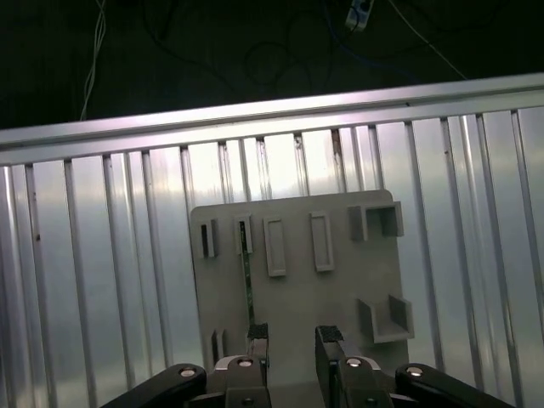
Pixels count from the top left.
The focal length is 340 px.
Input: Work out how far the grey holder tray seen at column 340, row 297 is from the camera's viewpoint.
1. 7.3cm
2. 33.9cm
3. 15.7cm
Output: 2. 33.9cm
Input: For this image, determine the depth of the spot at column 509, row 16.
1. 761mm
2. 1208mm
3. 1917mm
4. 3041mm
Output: 2. 1208mm
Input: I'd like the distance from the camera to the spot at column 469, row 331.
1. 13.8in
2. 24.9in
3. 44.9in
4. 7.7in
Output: 1. 13.8in
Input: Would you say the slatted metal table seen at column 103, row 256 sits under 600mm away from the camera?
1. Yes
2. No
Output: 1. Yes
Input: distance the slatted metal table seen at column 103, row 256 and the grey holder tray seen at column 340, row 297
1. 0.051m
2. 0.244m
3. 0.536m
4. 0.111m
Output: 2. 0.244m
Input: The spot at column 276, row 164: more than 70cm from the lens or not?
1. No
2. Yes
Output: 1. No
